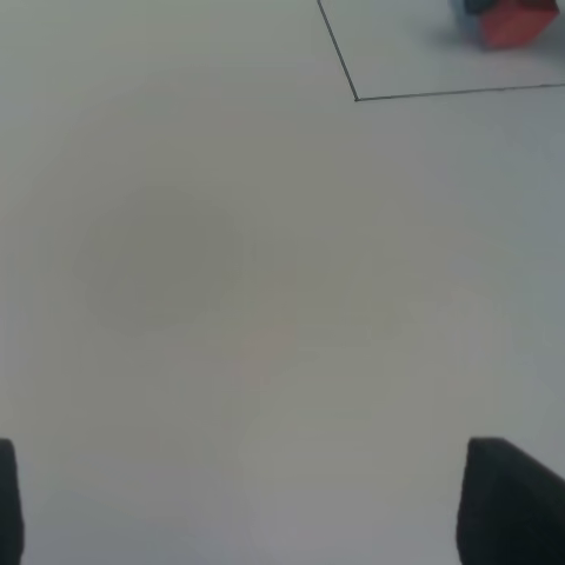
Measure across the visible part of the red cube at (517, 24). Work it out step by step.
Physical size ≈ 5.3 cm
Endpoints: (480, 24), (547, 24)
Apparent size = 547 − 480 = 67 px
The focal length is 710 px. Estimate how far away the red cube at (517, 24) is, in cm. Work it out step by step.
Distance = focal length × physical size ÷ apparent size = 710 × 5.3 ÷ 67 = 56.2 cm
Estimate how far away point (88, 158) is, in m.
0.480
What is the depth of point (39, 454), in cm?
35.0
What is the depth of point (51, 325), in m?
0.396
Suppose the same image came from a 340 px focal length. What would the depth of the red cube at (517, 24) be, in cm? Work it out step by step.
Distance = focal length × physical size ÷ apparent size = 340 × 5.3 ÷ 67 = 26.9 cm
